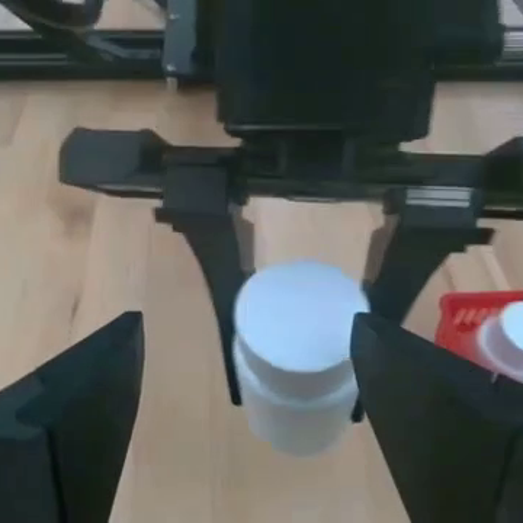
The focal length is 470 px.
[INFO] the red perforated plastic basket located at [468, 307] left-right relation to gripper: Right.
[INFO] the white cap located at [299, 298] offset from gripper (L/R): Right 0.7 in.
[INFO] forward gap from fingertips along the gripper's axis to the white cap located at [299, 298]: 0.9 in.
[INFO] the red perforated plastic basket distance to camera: 11.7 in.
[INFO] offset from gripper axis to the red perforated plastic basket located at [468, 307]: Right 6.3 in, then down 3.0 in.
